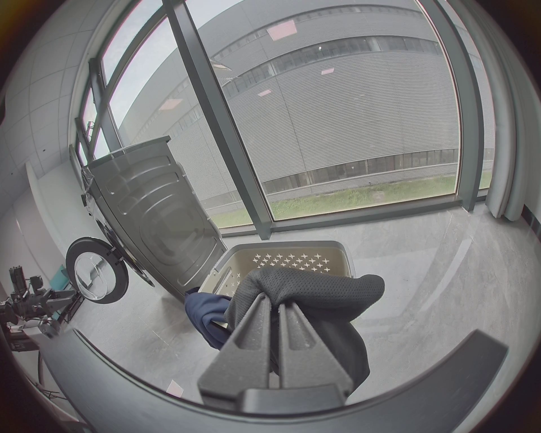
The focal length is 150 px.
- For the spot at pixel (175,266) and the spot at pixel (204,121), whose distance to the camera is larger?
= spot at pixel (204,121)
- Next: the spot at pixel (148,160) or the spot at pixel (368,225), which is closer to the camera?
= spot at pixel (148,160)
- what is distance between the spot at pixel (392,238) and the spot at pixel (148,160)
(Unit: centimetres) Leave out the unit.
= 123.0
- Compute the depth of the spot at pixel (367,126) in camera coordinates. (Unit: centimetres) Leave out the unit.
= 62.5
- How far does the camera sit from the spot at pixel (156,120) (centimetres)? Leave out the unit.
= 88.0
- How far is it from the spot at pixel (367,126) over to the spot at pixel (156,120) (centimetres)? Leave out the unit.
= 151.9
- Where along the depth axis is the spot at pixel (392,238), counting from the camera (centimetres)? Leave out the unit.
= 65.9
